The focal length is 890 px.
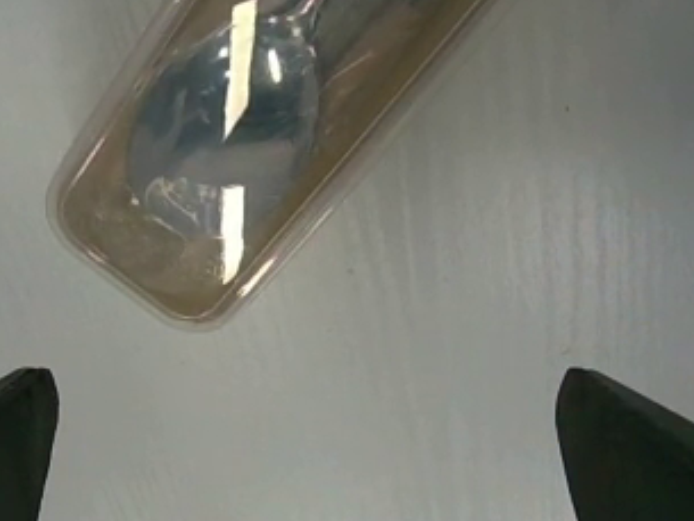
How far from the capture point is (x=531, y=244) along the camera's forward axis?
0.205 m

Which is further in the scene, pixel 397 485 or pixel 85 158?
pixel 397 485

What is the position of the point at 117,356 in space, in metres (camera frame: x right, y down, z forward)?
(-0.062, 0.026, 0.239)

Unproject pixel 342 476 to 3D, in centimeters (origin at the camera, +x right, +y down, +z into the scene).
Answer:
(-0.1, 5.9, 24.4)

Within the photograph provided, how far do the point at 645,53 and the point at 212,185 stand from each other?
92 millimetres

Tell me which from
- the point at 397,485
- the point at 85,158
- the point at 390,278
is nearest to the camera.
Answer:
the point at 85,158

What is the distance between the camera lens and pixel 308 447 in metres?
0.242

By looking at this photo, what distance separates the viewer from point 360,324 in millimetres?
222

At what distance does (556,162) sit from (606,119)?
14 millimetres

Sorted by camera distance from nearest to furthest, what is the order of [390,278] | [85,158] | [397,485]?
[85,158] < [390,278] < [397,485]

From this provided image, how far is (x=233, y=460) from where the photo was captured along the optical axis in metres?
0.248

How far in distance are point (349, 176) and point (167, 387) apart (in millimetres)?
91

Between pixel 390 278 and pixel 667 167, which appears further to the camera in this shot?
pixel 390 278

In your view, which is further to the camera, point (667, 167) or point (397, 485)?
point (397, 485)

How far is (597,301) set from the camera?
0.683ft

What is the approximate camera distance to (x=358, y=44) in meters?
0.179

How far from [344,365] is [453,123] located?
0.227 feet

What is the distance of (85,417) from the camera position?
251 millimetres

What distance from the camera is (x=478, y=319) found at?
8.49 inches

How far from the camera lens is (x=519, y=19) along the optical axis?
0.183 metres

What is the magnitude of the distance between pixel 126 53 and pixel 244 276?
5.8 centimetres

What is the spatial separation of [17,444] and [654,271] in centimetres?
14.1

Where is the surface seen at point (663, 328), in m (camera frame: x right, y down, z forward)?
(0.073, 0.016, 0.208)
